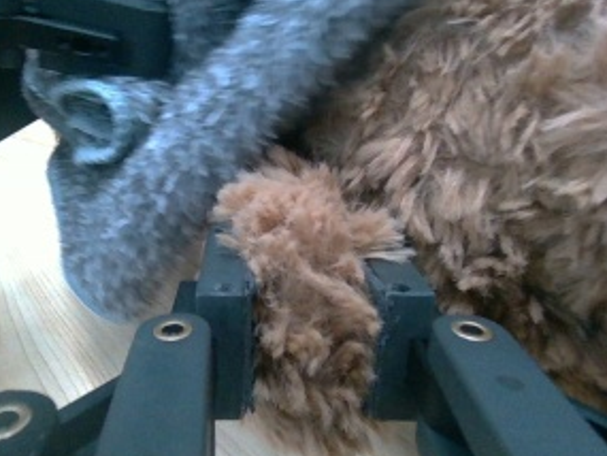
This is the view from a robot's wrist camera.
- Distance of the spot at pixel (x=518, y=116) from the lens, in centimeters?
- 8.5 cm
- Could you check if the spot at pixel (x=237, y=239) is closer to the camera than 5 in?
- yes
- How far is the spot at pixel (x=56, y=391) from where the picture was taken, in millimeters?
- 187 mm
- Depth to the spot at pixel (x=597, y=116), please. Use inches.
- 3.1 in
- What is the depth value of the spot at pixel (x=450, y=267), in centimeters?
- 8.9 cm
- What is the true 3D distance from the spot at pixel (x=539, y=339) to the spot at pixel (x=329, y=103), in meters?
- 0.062 m
